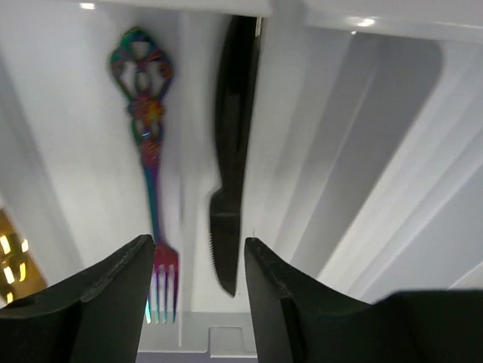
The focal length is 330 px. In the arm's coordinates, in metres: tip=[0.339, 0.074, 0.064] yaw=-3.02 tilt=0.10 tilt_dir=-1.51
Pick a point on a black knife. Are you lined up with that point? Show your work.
Black knife: at (232, 126)
Where the gripper would land: (201, 183)
Offset right in the image ≈ 0.015 m
Offset up in the image ≈ 0.040 m
Image right, in the arm's axes = (cos(yaw), sin(yaw)) = (cos(-3.02), sin(-3.02)) = (-0.993, -0.121)
Image up, in the arm's axes = (-sin(yaw), cos(yaw)) = (0.121, -0.993)
Move = offset right * image right + offset up * image up = 0.015 * (-0.993, -0.121) + 0.040 * (0.121, -0.993) = (-0.010, -0.042) m
Goal = tip + move = (0.339, 0.074) + (-0.010, -0.042) = (0.329, 0.032) m
Distance to move = sqrt((-0.010)^2 + (-0.042)^2) = 0.043 m
Lined up (within 0.02 m)? 0.043 >= 0.02, so no
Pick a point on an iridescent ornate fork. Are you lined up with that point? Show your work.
Iridescent ornate fork: at (149, 151)
Where the gripper would land: (201, 183)
Offset right in the image ≈ -0.024 m
Offset up in the image ≈ 0.024 m
Image right, in the arm's axes = (cos(yaw), sin(yaw)) = (cos(-3.02), sin(-3.02)) = (-0.993, -0.121)
Image up, in the arm's axes = (-sin(yaw), cos(yaw)) = (0.121, -0.993)
Move = offset right * image right + offset up * image up = -0.024 * (-0.993, -0.121) + 0.024 * (0.121, -0.993) = (0.027, -0.021) m
Goal = tip + move = (0.339, 0.074) + (0.027, -0.021) = (0.366, 0.053) m
Distance to move = sqrt(0.027^2 + (-0.021)^2) = 0.034 m
Lined up (within 0.02 m)? 0.034 >= 0.02, so no
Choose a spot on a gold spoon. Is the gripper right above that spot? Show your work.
Gold spoon: at (5, 261)
Where the gripper would land: (201, 183)
Offset right in the image ≈ -0.123 m
Offset up in the image ≈ -0.048 m
Image right, in the arm's axes = (cos(yaw), sin(yaw)) = (cos(-3.02), sin(-3.02)) = (-0.993, -0.121)
Image up, in the arm's axes = (-sin(yaw), cos(yaw)) = (0.121, -0.993)
Move = offset right * image right + offset up * image up = -0.123 * (-0.993, -0.121) + (-0.048) * (0.121, -0.993) = (0.116, 0.063) m
Goal = tip + move = (0.339, 0.074) + (0.116, 0.063) = (0.455, 0.137) m
Distance to move = sqrt(0.116^2 + 0.063^2) = 0.132 m
Lined up (within 0.02 m)? 0.132 >= 0.02, so no
